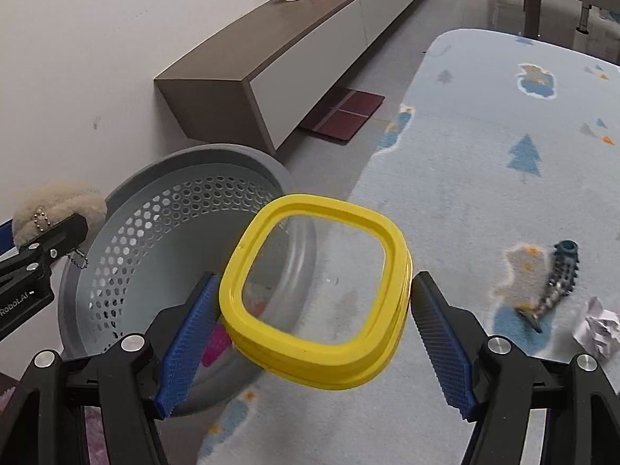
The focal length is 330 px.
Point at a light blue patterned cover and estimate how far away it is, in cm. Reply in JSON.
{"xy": [516, 145], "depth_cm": 26.8}
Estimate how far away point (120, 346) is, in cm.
6.9
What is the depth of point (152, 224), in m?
0.364
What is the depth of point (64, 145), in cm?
56.1
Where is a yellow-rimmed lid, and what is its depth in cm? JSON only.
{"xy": [321, 365], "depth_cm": 9.0}
